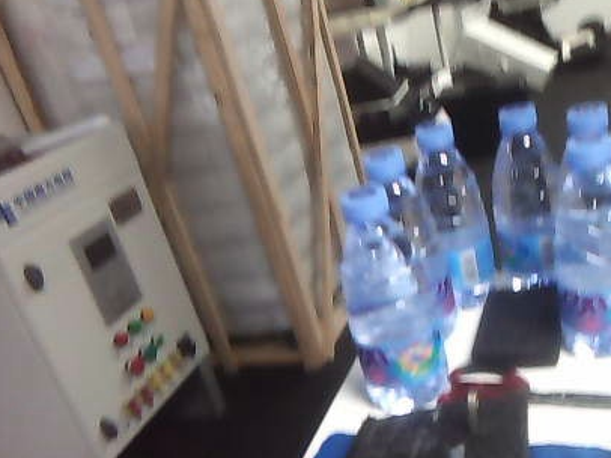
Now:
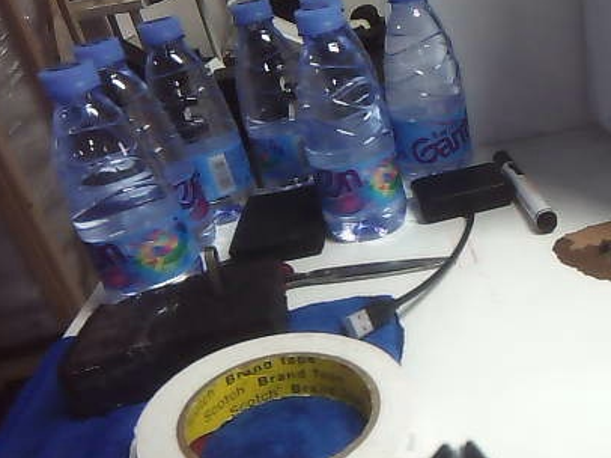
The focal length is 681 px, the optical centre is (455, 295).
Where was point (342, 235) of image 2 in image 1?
[578, 349]
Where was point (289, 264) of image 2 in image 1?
[526, 376]
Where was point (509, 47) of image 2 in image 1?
out of view
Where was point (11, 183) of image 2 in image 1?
[268, 195]
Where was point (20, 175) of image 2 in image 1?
[275, 189]
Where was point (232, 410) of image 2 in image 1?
out of view
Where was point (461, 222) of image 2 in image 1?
out of view
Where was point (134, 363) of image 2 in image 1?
out of view
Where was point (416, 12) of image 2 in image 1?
out of view
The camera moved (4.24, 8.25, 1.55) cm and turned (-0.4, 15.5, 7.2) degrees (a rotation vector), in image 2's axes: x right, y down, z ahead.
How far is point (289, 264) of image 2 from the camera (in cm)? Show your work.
Same point in image 1: (526, 376)
Lens distortion: small
Without the rotation = (526, 376) rotated by (0.4, -15.5, -7.2) degrees = (350, 374)
Disparity in y = 374 - 264 = 110 px
Pixels from centre = 374 - 295 = 79 px
Depth = (focal length * move down - pixels from centre * move ahead) / disparity = (681 * 8.25 - 79 * 1.55) / 110 = (5618.25 - 122.45) / 110 = 5495.8 / 110 = 50.0 cm
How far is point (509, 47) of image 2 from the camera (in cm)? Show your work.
Same point in image 1: out of view, so can't triangulate
Depth by eye: about 63.8 cm
